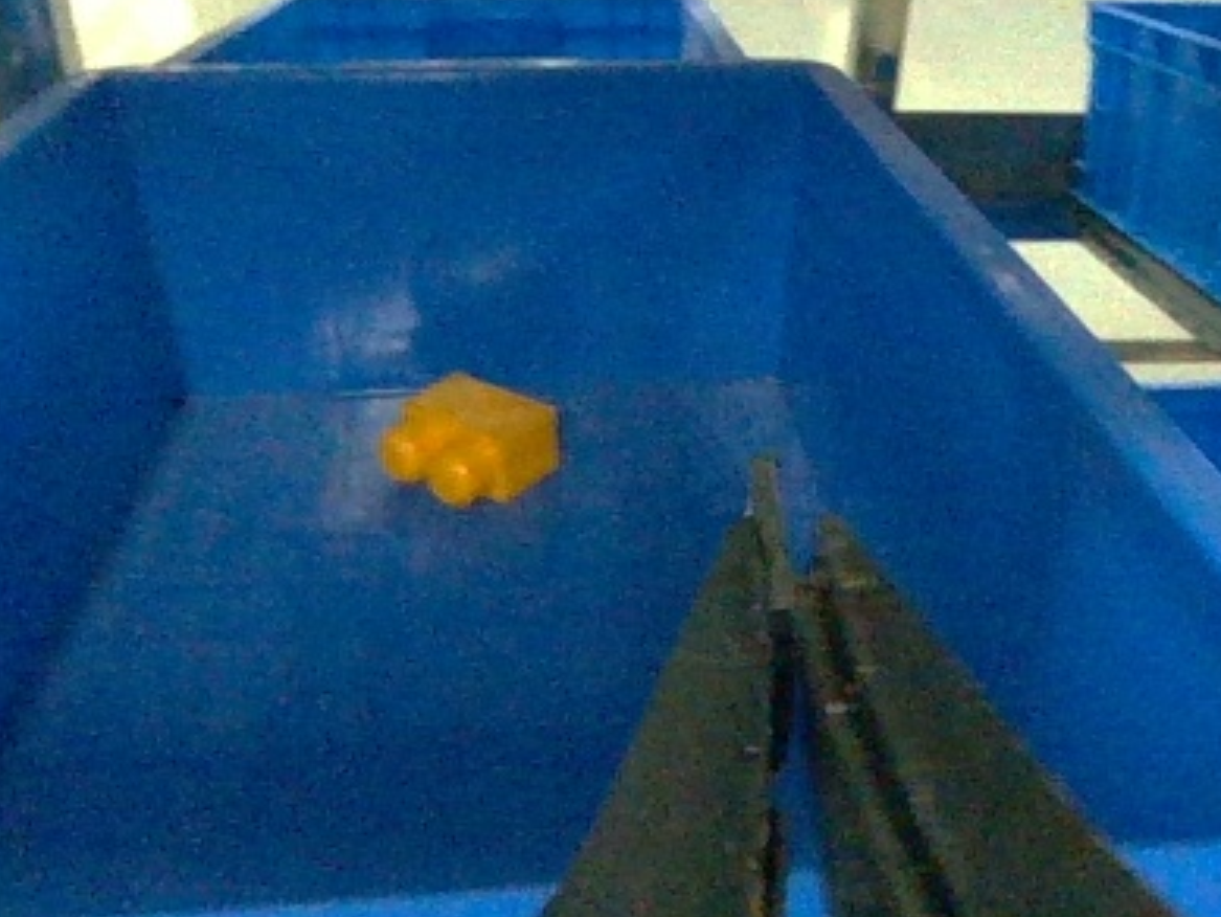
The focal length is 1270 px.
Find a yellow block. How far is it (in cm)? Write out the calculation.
Pixel: (472, 438)
Edges: (400, 421), (551, 473)
Size in the image = √((551 - 400)² + (473 - 421)²) = 160 px
Real size ≈ 7.2 cm
Depth = focal length · real size / size in the image = 1270 · 7.2 / 160 = 57.1 cm
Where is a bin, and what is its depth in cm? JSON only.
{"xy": [114, 541], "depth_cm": 53.0}
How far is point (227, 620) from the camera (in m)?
0.49
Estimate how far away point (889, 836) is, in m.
0.08
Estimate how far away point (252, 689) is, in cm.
45.7
